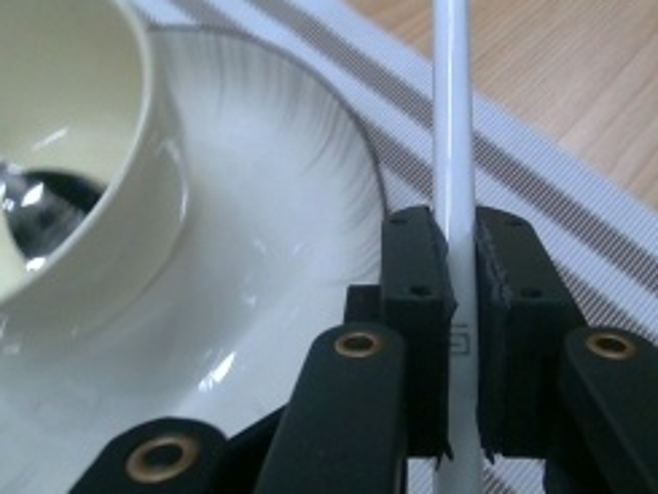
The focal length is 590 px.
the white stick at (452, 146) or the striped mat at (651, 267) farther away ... The striped mat.
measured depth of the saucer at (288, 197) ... 21.4 cm.
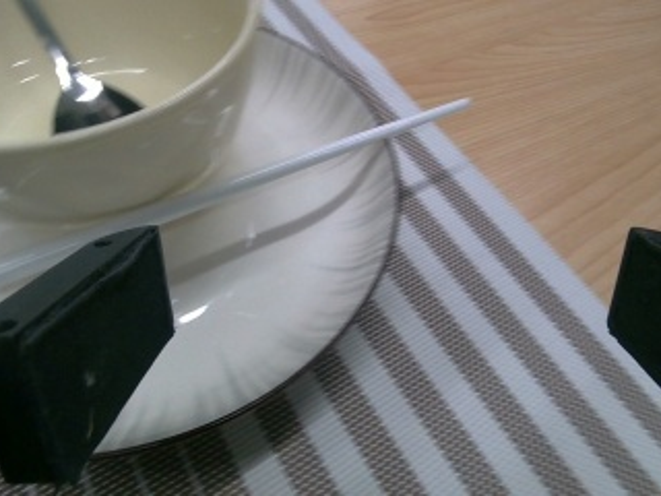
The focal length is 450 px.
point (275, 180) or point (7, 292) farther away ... Point (275, 180).
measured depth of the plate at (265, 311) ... 15.5 cm.
